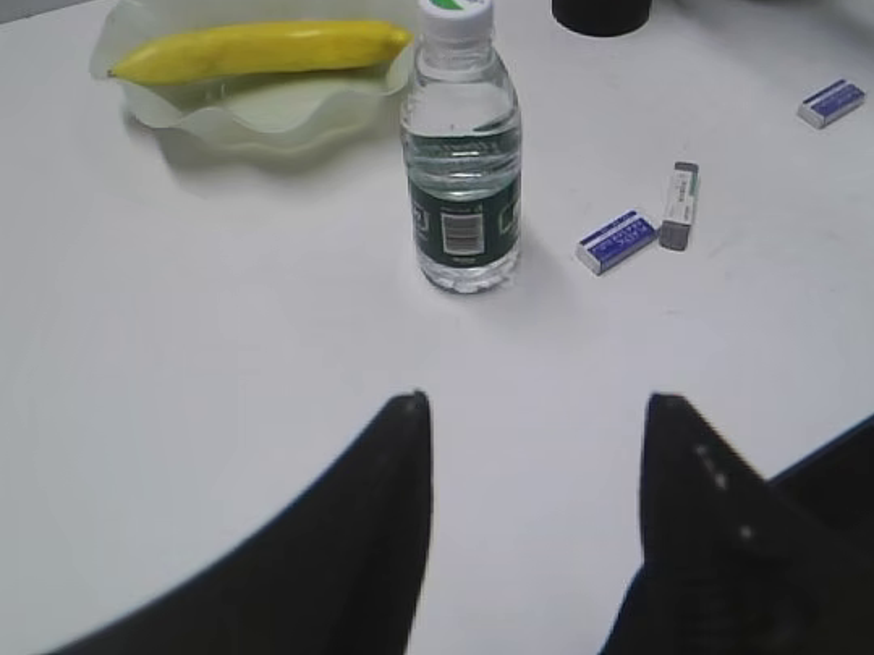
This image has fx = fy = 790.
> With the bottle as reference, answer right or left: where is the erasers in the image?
right
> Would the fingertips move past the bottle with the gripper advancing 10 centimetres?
no
